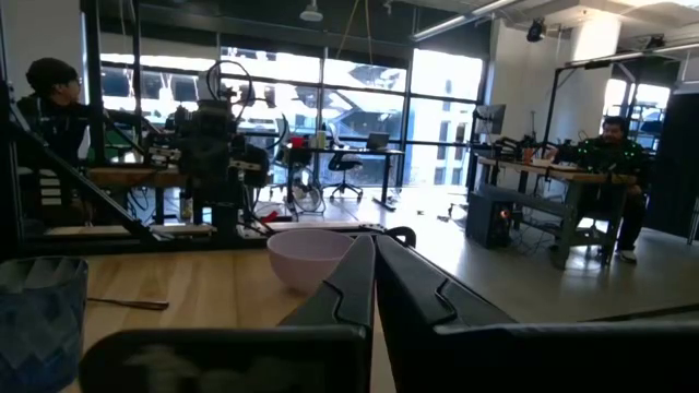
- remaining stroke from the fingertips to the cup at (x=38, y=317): 15.8 cm
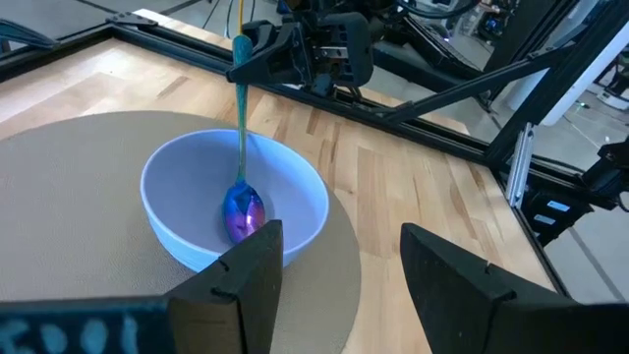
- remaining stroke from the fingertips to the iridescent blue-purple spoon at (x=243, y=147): 21.4 cm
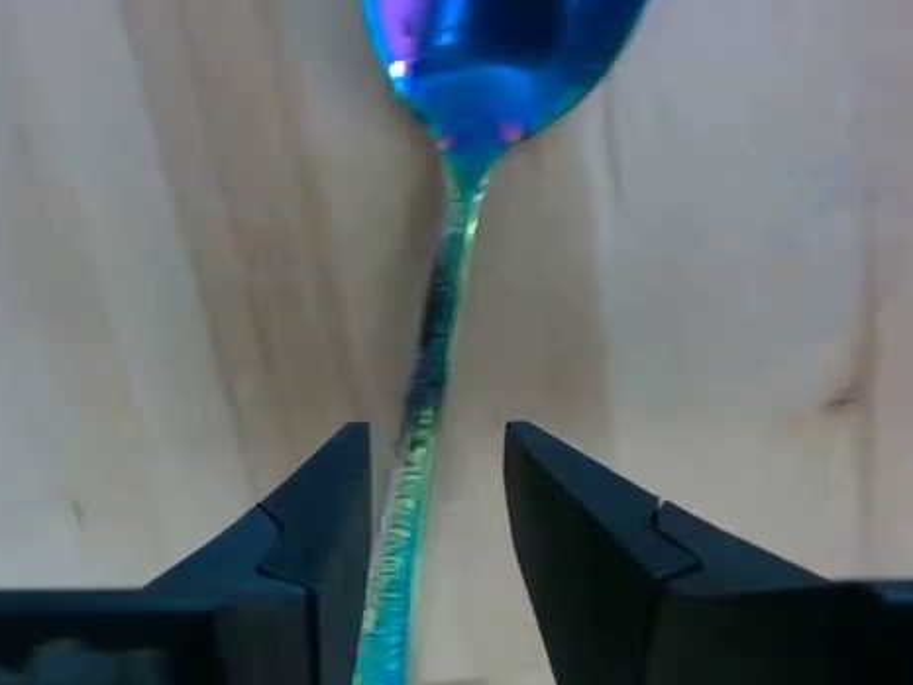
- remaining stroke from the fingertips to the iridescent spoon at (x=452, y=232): 1.3 cm
